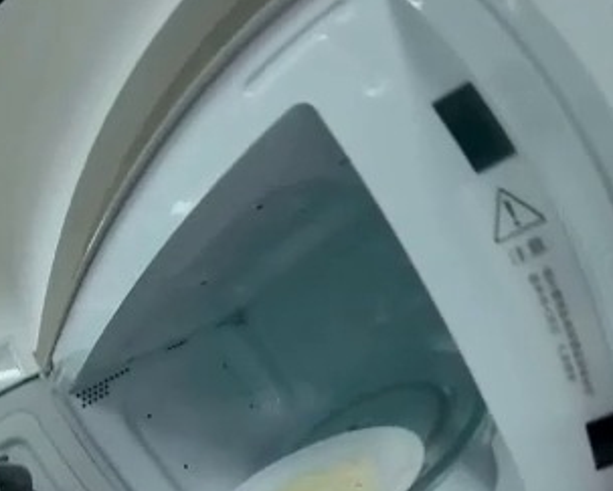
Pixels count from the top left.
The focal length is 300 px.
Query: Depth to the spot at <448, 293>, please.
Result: 76 millimeters.
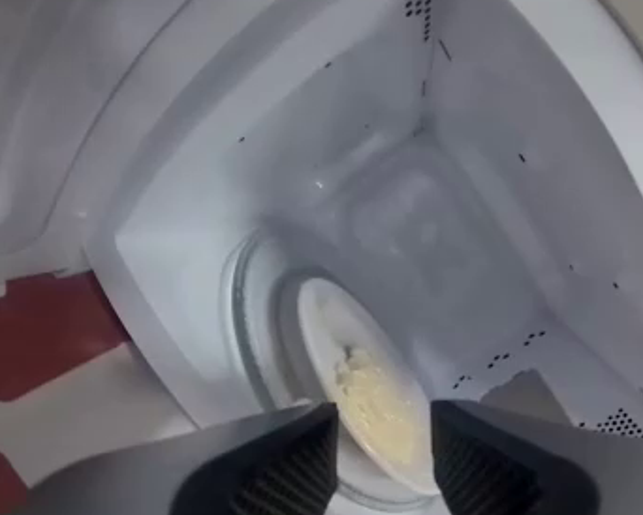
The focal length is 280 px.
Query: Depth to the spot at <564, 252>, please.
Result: 175 millimeters.
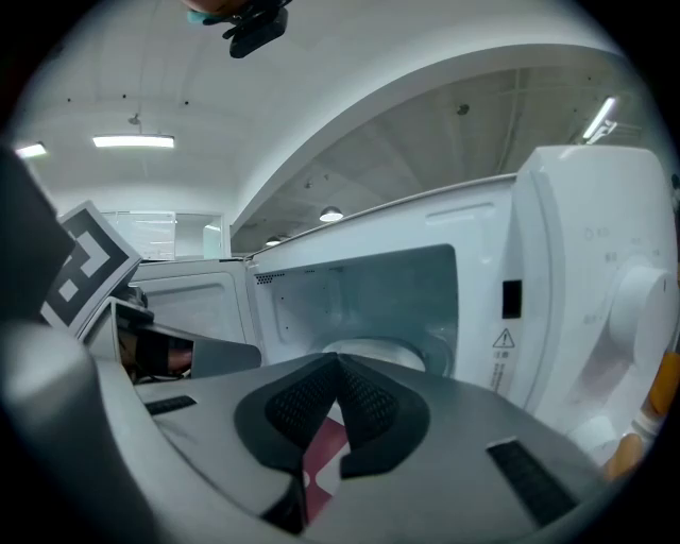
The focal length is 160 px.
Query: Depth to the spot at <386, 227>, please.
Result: 106 millimeters.
